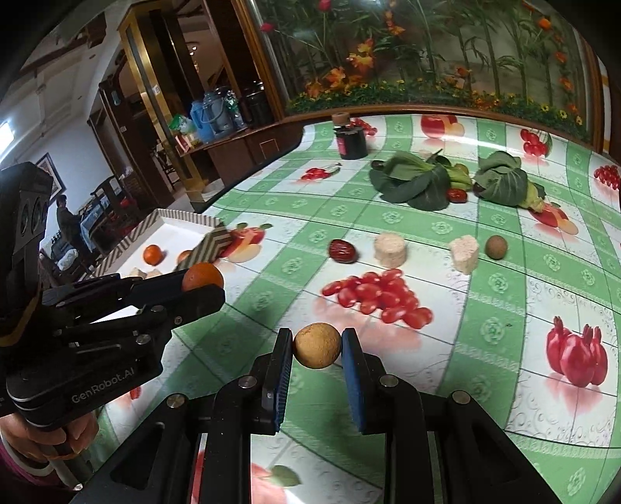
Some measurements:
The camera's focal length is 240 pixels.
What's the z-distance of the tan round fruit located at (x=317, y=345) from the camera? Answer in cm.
Around 11.0 centimeters.
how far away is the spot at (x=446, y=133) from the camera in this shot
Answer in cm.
It's about 34.7 centimeters away.
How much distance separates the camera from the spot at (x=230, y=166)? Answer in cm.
I'd say 147.3 centimeters.
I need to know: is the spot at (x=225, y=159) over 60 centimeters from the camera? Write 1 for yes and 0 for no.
1
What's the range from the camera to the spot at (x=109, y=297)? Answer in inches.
4.8 inches.
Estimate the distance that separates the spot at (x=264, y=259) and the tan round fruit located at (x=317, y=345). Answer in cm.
It's about 17.2 centimeters.
